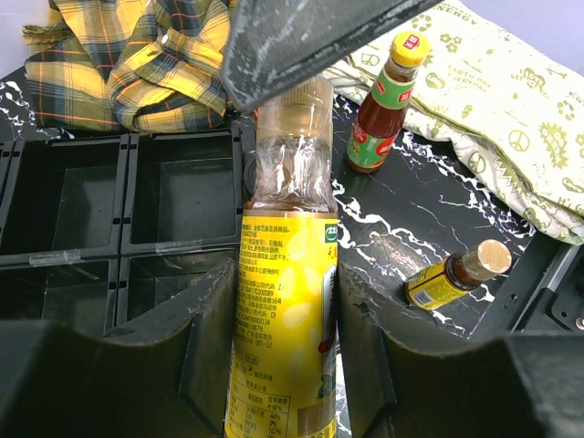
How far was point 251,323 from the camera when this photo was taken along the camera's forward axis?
4.87 inches

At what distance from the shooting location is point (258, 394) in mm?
120

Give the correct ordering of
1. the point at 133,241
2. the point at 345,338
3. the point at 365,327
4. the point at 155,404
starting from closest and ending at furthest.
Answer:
the point at 155,404, the point at 365,327, the point at 345,338, the point at 133,241

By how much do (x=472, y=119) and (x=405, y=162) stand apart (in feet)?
0.324

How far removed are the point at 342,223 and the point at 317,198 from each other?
32.7cm

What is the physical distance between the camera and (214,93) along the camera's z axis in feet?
1.543

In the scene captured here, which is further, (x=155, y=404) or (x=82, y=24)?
(x=82, y=24)

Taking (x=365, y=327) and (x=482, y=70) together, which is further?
(x=482, y=70)

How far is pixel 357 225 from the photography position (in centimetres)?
45.0

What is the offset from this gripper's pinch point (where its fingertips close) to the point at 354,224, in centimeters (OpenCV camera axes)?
(7.9, -1.7, 30.1)

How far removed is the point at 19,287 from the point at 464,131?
0.547 metres

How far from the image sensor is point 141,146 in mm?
398

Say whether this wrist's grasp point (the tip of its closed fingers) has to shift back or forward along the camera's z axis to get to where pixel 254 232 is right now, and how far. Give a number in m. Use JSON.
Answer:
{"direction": "back", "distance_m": 0.022}

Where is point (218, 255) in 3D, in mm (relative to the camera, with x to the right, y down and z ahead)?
(-78, 34, 372)

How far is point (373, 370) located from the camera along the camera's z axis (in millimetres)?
84

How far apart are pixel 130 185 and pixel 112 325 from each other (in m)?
0.139

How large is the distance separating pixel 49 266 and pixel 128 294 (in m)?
0.082

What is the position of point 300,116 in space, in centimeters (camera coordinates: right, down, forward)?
(0.3, -3.8, 12.6)

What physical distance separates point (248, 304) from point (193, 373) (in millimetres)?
47

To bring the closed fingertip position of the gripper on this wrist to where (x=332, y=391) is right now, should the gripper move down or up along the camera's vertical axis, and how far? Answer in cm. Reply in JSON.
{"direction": "down", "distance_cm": 4.4}

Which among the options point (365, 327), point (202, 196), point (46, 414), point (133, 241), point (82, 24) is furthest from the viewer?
point (82, 24)

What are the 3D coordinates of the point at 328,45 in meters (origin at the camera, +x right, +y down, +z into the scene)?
(0.009, -0.044, 0.089)

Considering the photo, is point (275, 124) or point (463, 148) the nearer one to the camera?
point (275, 124)

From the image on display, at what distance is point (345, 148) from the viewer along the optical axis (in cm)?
49.2

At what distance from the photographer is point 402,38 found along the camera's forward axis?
0.313 m

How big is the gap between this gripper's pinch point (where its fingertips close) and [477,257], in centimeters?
20.0

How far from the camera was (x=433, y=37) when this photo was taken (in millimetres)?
511
